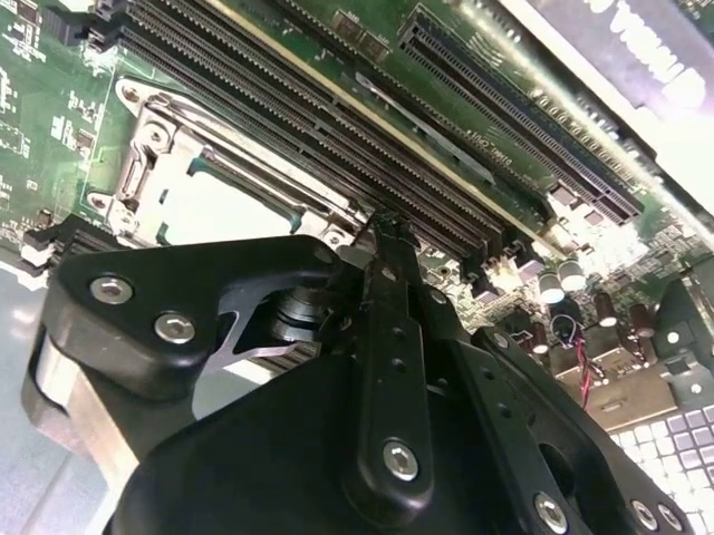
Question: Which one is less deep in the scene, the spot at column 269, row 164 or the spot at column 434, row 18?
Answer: the spot at column 434, row 18

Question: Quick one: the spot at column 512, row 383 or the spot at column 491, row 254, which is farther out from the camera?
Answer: the spot at column 491, row 254

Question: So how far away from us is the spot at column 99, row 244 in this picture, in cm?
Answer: 18.1 cm

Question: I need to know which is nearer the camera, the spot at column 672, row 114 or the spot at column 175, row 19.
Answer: the spot at column 672, row 114

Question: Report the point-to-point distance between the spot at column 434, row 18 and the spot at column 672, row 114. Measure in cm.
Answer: 7.6 cm

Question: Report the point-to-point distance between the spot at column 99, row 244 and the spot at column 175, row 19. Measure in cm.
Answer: 10.2 cm

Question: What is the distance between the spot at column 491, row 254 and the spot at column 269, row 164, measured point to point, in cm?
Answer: 8.2 cm

